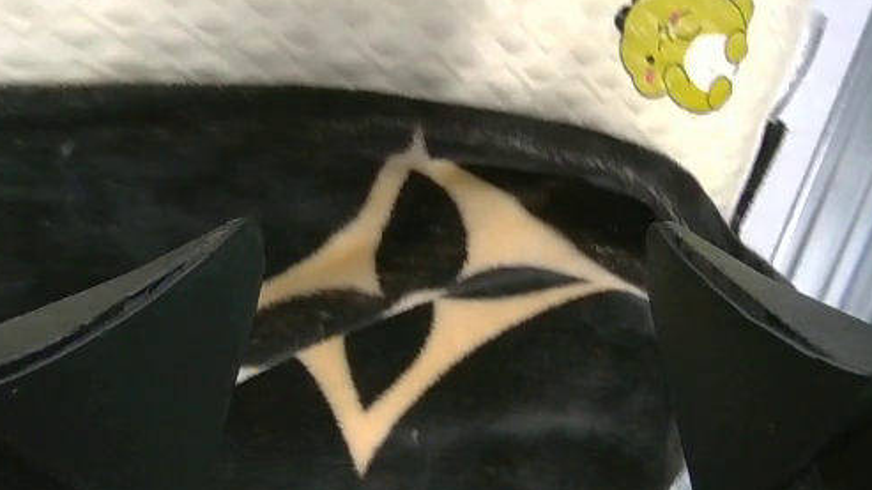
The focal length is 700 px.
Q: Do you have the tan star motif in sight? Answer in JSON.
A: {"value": true}
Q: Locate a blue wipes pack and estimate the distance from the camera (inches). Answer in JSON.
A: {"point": null, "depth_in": null}
